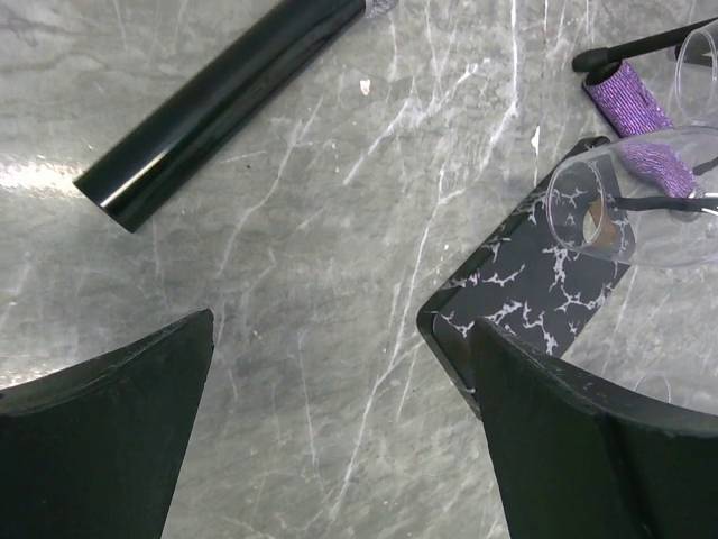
Pixel column 318, row 475 lies at a distance from the table near column 293, row 248 of about 16.5 cm.
Of the table near column 293, row 248 and pixel column 93, row 376, the one sitting further away is the table near column 293, row 248.
Relative to the camera, pixel column 641, row 112 is deeper than pixel column 260, row 431 by 11.9 cm.
